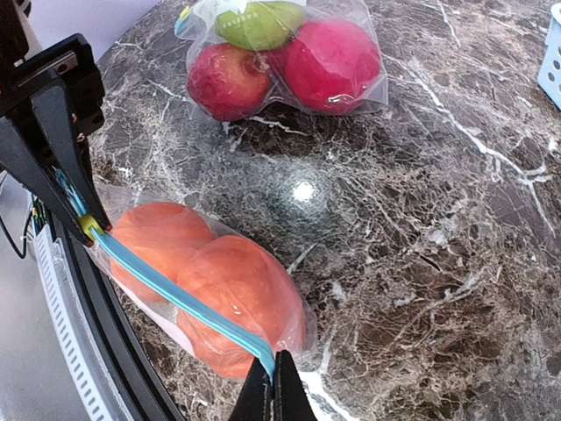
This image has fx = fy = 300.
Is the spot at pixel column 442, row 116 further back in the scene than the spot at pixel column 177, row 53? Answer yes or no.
No
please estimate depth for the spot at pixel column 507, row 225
169 mm
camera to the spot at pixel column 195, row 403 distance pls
207 mm
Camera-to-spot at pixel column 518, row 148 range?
180 mm
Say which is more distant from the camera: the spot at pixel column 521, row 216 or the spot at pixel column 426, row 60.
The spot at pixel column 426, row 60
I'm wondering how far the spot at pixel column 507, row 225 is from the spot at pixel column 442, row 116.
103 mm
